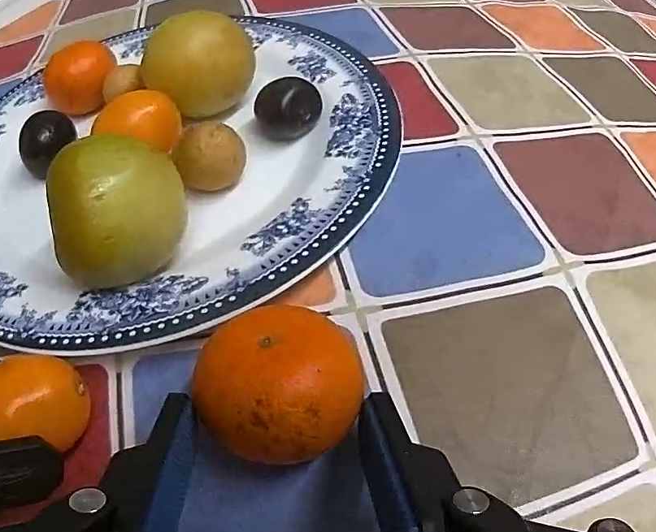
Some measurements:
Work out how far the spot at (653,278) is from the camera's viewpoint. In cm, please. 16.2
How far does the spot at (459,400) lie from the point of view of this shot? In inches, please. 5.4
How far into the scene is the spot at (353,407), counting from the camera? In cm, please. 11.2
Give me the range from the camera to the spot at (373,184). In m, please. 0.169
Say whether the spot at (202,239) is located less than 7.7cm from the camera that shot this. No
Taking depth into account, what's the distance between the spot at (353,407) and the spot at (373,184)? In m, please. 0.083
